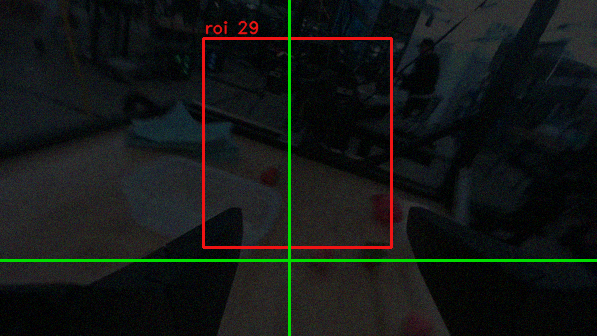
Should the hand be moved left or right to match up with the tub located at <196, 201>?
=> left
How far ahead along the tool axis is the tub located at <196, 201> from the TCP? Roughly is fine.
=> 29 cm
